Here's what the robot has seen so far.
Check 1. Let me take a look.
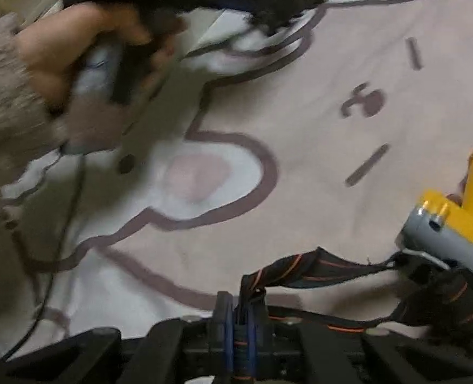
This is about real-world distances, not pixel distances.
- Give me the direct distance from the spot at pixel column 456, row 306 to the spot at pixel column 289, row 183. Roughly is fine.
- 14 cm
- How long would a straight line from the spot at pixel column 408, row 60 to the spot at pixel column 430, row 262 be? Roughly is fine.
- 17 cm
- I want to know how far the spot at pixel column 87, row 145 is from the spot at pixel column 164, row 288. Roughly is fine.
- 11 cm
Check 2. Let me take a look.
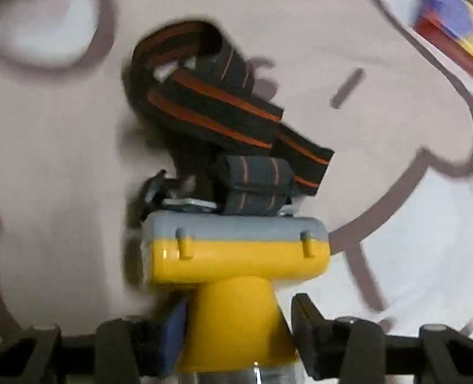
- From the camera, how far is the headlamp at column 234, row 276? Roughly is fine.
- 12 cm
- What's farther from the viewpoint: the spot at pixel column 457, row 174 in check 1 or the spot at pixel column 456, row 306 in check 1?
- The spot at pixel column 457, row 174 in check 1
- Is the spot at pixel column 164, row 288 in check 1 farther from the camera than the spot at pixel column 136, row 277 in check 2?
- Yep
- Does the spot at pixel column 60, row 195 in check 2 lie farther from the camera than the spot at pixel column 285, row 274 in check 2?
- Yep
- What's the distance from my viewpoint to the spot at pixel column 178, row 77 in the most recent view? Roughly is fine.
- 14 cm
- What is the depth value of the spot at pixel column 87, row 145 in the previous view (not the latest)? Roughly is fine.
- 26 cm
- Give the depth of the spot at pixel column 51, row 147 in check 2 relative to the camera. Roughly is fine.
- 17 cm
